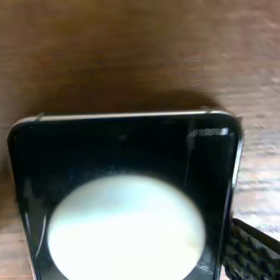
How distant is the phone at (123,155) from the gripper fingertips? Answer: Around 3.5 cm.
